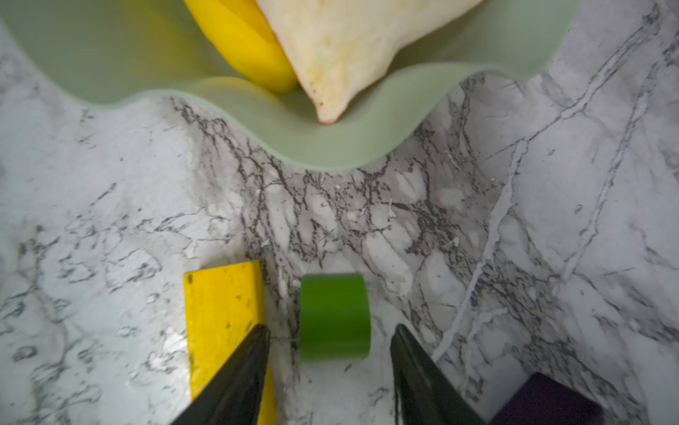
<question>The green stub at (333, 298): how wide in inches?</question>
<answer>1.2 inches</answer>
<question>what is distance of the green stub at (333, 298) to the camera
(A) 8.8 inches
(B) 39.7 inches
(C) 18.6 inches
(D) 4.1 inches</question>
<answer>D</answer>
